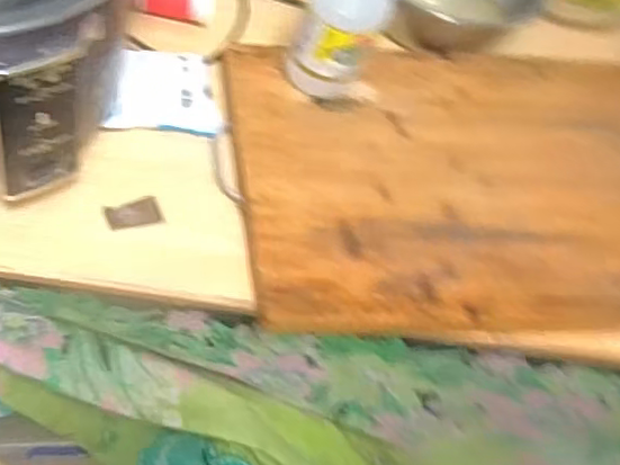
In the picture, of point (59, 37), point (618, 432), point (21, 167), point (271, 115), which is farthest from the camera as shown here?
point (618, 432)

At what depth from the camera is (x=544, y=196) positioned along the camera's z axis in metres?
0.780

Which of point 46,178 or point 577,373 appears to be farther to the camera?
point 577,373

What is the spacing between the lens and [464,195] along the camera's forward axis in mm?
741

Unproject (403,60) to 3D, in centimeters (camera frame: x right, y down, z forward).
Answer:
(11.1, -21.3, 83.1)

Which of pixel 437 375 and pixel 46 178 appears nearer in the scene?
pixel 46 178

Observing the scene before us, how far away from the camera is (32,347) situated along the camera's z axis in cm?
71.2

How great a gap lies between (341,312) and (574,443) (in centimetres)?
44.7

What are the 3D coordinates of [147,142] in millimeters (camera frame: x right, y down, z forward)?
(-175, -97, 697)

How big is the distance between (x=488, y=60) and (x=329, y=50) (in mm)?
283

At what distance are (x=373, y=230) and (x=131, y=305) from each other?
254mm

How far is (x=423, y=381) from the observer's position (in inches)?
31.32

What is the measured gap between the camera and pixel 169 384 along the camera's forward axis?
2.515ft

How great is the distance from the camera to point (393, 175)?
28.72 inches

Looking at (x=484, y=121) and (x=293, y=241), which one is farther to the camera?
(x=484, y=121)

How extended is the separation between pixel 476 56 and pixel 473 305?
38.3cm

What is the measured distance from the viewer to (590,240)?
2.427ft

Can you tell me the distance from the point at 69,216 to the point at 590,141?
0.601 m

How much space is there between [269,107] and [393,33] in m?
0.237

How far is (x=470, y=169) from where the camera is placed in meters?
0.767

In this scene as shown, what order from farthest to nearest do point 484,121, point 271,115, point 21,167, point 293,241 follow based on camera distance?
point 484,121, point 271,115, point 293,241, point 21,167

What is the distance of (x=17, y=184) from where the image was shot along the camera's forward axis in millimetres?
556

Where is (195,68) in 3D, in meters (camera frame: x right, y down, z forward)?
(-0.131, -0.189, 0.736)
